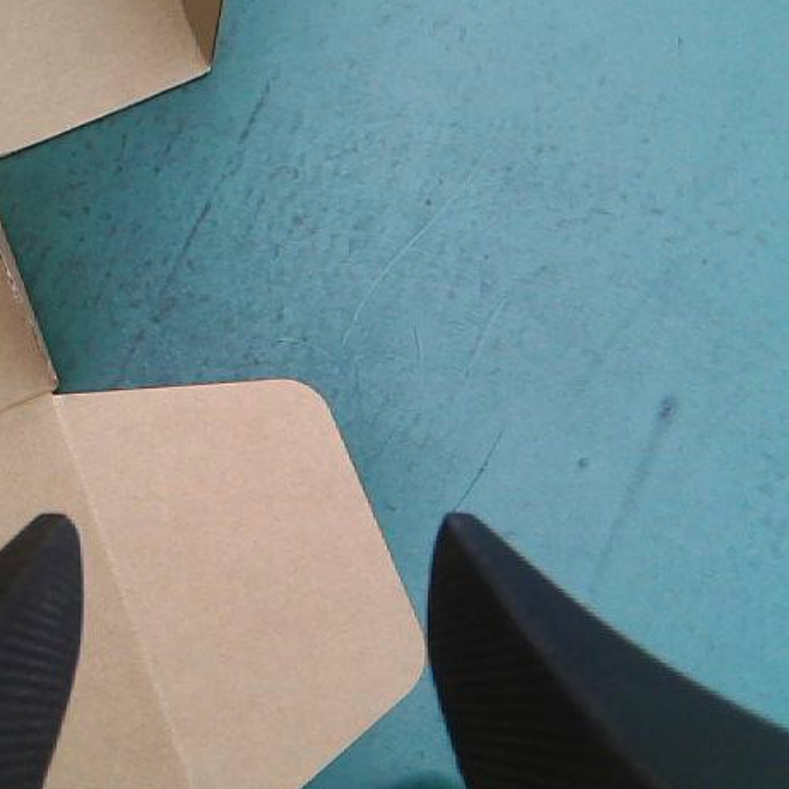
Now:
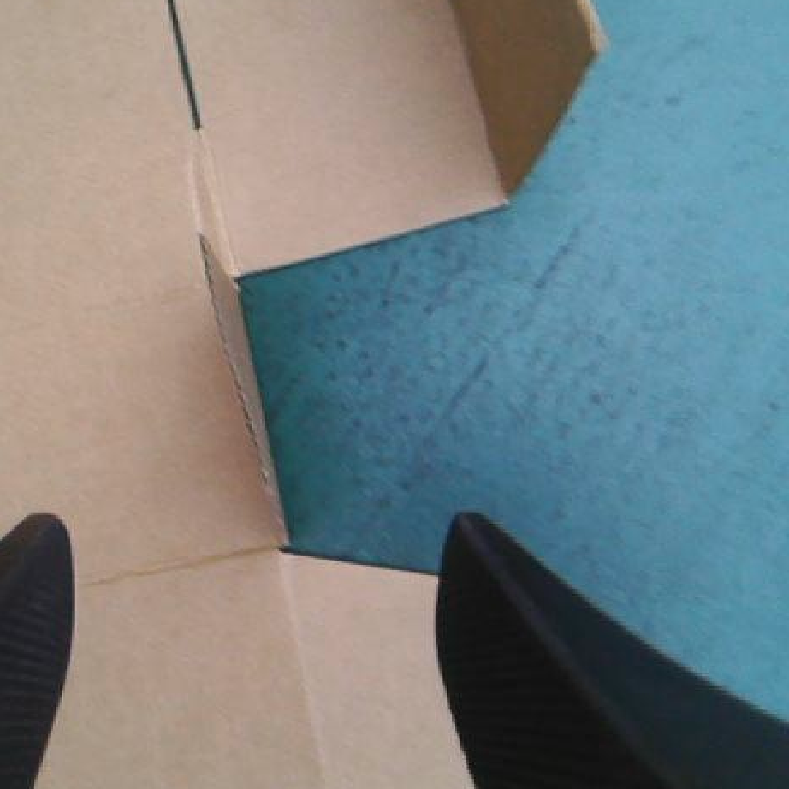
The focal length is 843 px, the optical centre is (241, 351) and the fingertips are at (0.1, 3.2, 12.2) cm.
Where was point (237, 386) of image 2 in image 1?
out of view
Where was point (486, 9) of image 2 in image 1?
out of view
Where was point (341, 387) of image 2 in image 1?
[90, 247]
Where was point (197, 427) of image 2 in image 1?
out of view
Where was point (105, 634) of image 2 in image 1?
out of view
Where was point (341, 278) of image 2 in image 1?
[77, 153]
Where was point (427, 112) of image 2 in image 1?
[133, 0]
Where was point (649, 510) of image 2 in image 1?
[347, 299]
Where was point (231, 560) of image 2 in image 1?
[9, 412]
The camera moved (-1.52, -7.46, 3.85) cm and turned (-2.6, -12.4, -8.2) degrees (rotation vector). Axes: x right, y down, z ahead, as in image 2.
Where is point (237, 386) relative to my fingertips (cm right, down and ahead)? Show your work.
Match in image 1: out of view, so can't triangulate
Depth ≈ 26.7 cm
Right of the camera = (x − centre x) × depth ÷ focal length = (237 − 241) × 26.7 ÷ 843 = -0.1 cm
Down from the camera = (y − centre y) × depth ÷ focal length = (386 − 351) × 26.7 ÷ 843 = 1.1 cm
Offset = (right, down, depth) − fingertips = (-0.1, 1.1, 26.7) − (0.1, 3.2, 12.2) = (-0.2, -2.1, 14.5) cm
Is that point where the fingertips would close? no
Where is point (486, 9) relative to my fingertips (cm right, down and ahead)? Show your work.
Match in image 1: out of view, so can't triangulate
Depth ≈ 27.7 cm
Right of the camera = (x − centre x) × depth ÷ focal length = (486 − 241) × 27.7 ÷ 843 = 8.1 cm
Down from the camera = (y − centre y) × depth ÷ focal length = (9 − 351) × 27.7 ÷ 843 = -11.2 cm
Offset = (right, down, depth) − fingertips = (8.1, -11.2, 27.7) − (0.1, 3.2, 12.2) = (8.0, -14.4, 15.5) cm
Is that point where the fingertips would close? no
